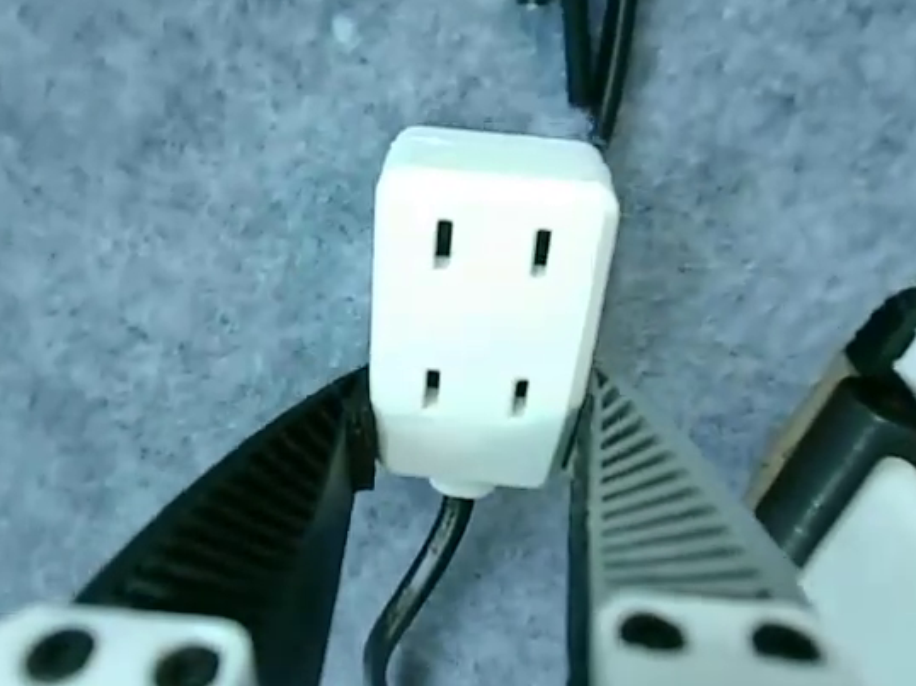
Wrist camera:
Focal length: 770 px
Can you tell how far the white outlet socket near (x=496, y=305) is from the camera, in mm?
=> About 102 mm
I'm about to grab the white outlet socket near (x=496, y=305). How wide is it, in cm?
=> About 3.1 cm
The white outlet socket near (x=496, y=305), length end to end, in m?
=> About 0.057 m
